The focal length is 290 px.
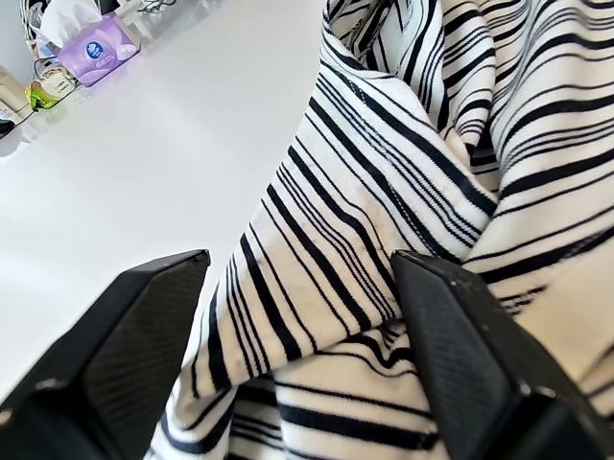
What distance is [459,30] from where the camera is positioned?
0.434 ft

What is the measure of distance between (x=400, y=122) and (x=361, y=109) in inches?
0.91

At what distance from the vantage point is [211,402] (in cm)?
8.6

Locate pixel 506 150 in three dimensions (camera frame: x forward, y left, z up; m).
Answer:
(0.096, -0.065, 0.031)

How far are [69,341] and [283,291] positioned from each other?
0.056 meters

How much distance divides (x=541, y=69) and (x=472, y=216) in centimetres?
5.9

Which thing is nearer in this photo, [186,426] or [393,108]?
[186,426]

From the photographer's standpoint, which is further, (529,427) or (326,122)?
(326,122)

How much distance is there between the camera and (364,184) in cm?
11.2

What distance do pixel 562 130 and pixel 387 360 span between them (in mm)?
85

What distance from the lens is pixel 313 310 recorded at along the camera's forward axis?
8.9 cm

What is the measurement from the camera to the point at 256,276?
4.19 inches

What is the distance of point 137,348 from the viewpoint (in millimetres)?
62

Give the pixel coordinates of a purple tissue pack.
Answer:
(97,50)

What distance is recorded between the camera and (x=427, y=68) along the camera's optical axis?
0.133m

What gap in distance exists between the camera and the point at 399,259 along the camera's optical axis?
8.9 centimetres

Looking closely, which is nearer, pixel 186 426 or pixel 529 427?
pixel 529 427

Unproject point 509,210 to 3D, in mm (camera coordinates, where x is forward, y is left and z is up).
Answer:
(84, -58, 10)
